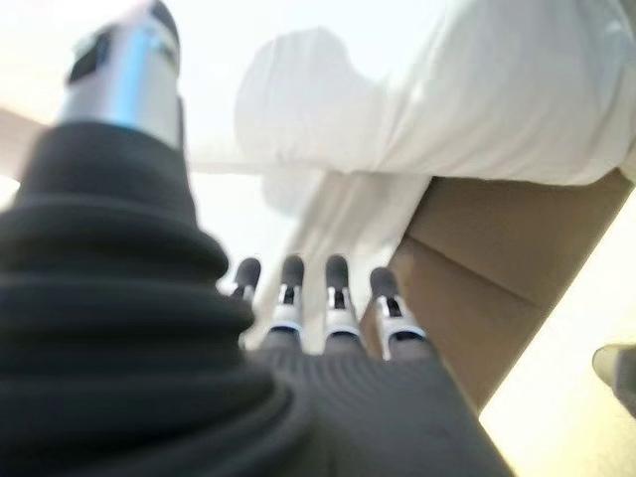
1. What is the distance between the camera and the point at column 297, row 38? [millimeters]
314 millimeters
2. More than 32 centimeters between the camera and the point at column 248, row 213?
Yes
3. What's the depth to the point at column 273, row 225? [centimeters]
39.1 centimeters
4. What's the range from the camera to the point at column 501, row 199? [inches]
14.3 inches
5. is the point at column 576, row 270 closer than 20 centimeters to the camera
No
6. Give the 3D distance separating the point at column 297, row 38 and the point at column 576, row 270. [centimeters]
37.0 centimeters
